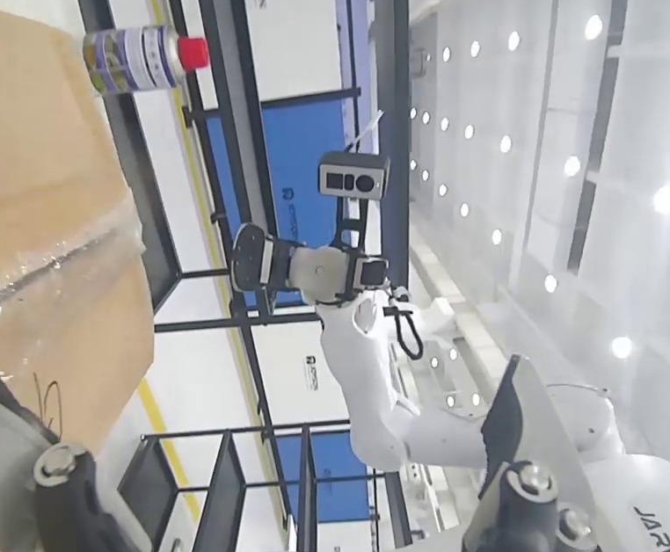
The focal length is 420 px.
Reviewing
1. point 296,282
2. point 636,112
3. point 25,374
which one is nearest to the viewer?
point 25,374

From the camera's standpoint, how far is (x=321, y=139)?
2883mm

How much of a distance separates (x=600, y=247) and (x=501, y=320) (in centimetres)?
155.3

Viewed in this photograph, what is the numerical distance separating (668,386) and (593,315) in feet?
3.611

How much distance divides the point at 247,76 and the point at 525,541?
48.11 inches

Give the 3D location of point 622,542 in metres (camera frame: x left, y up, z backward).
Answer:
(-0.228, -0.207, -0.307)

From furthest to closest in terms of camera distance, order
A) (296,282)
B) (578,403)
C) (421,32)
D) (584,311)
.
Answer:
(421,32) → (584,311) → (578,403) → (296,282)

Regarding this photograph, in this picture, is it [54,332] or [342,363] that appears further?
[342,363]

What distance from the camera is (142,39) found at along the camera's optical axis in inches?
19.01

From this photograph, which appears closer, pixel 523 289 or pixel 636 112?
pixel 636 112

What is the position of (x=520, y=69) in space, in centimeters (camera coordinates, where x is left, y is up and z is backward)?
(-224.3, 247.6, -555.5)

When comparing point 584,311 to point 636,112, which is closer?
point 636,112

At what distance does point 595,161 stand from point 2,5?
217.01 inches

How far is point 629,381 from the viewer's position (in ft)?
15.421

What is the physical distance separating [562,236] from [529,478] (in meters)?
5.931

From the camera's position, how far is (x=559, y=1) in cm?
495.1

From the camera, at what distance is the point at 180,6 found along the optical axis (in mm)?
2647

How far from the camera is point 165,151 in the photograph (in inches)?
102.77

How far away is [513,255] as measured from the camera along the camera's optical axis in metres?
5.952

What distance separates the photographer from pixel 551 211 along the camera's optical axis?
5.432 meters

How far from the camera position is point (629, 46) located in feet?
14.228

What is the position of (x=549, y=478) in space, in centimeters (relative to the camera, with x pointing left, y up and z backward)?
(-4.0, -3.7, -7.5)

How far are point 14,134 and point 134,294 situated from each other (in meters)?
0.140
